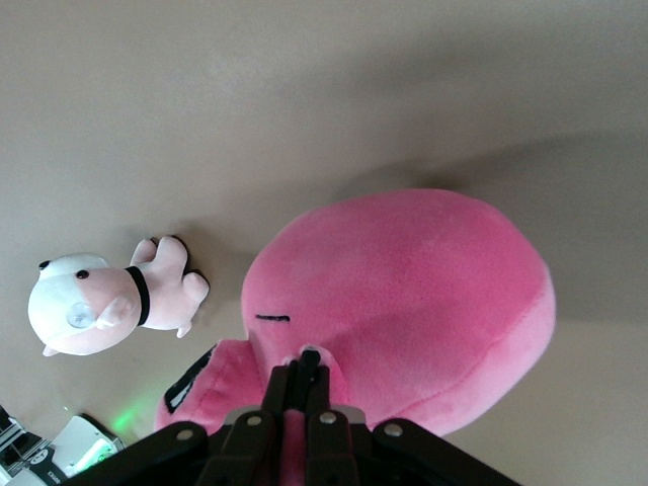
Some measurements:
Check if the rounded bulk at pixel (446, 293) is closer to camera than point (129, 260).
Yep

Distance, the rounded bulk at pixel (446, 293) to point (528, 307)? Roughly is fine.
Roughly 4 centimetres.

distance camera point (417, 132)
Roughly is fine.
About 31 centimetres from the camera.

What's the distance to point (549, 124) from the camera position? Roughly is fine.
I'd estimate 27 centimetres.

How far does the camera sit from point (337, 307)? Roughly is fine.
Roughly 18 centimetres from the viewpoint.

